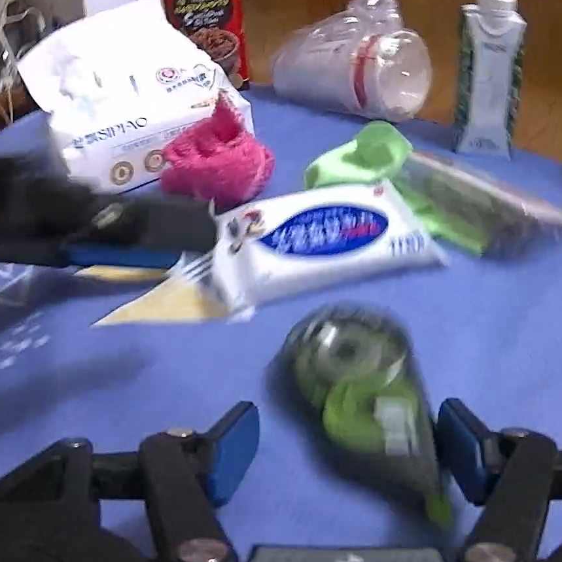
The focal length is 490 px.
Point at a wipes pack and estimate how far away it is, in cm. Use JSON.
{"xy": [320, 243], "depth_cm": 23.1}
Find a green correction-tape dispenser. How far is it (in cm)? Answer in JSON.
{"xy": [360, 388], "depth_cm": 13.2}
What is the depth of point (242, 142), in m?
0.266
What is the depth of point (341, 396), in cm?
13.1
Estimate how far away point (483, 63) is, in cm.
32.8
